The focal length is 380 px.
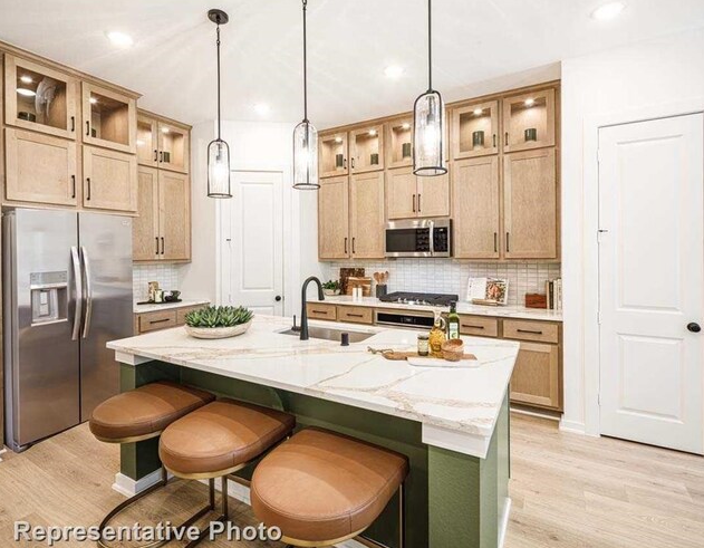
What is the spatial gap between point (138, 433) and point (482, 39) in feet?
10.6

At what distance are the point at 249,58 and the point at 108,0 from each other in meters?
0.97

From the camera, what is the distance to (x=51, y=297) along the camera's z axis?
9.74 feet

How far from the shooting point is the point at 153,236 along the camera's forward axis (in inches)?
165

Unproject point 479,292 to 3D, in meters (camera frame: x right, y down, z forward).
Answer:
(1.31, 0.20, 3.94)

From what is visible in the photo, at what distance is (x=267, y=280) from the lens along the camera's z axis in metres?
4.46

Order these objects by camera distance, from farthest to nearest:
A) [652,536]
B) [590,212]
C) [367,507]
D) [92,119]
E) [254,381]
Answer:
[92,119] → [590,212] → [652,536] → [254,381] → [367,507]

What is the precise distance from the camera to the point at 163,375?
2.38m

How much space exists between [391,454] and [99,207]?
332cm

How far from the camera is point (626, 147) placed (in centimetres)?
284

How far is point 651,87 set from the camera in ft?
9.04

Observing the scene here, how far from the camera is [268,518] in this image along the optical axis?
1.17 meters

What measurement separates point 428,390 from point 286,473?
1.91ft

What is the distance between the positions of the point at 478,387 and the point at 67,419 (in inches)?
129

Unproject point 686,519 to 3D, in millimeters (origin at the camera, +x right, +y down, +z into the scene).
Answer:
(1784, 1308, 2038)

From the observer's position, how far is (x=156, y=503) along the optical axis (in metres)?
2.17

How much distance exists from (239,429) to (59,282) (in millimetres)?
2325

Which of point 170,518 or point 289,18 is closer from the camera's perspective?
point 170,518

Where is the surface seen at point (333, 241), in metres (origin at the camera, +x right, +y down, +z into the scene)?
(-0.23, -0.39, 4.62)

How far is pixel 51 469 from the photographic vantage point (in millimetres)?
2556

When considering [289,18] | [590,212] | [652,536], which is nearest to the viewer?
[652,536]

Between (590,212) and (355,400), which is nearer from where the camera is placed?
(355,400)

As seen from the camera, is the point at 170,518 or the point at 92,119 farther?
the point at 92,119
